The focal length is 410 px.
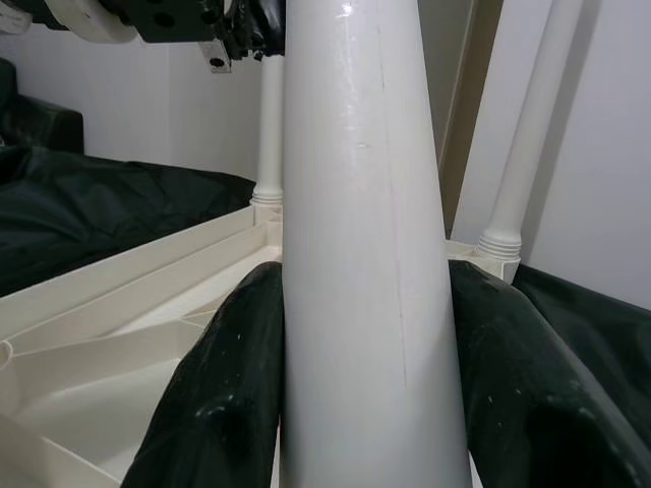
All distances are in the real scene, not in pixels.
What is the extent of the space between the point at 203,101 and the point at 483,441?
853 mm

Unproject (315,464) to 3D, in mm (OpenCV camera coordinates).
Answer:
(-2, 37, 68)

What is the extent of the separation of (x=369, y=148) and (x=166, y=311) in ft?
1.133

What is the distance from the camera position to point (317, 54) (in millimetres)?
82

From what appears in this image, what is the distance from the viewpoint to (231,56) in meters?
0.167

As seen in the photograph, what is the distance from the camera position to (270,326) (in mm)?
71

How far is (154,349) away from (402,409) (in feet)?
0.965

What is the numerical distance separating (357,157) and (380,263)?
2.1cm

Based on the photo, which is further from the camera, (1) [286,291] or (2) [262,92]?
(2) [262,92]

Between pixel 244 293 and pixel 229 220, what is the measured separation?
0.539 m

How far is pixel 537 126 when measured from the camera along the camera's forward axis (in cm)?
46.9

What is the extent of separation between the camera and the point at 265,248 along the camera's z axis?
0.565 meters

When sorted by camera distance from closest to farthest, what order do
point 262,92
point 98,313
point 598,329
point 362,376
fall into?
point 362,376 → point 98,313 → point 598,329 → point 262,92

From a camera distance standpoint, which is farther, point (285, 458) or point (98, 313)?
point (98, 313)

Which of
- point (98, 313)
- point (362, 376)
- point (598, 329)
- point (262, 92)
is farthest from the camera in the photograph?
point (262, 92)

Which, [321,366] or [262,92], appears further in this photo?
[262,92]

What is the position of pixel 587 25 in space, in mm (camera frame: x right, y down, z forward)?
(303, -246, 471)

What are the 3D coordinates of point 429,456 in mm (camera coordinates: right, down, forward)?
(17, 36, 66)

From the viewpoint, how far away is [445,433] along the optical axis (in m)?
0.068

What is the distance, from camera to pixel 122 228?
1.906ft

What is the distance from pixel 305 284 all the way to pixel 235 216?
0.558 meters

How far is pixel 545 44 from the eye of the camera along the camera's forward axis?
1.504 feet

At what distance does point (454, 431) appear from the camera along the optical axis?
0.228 ft
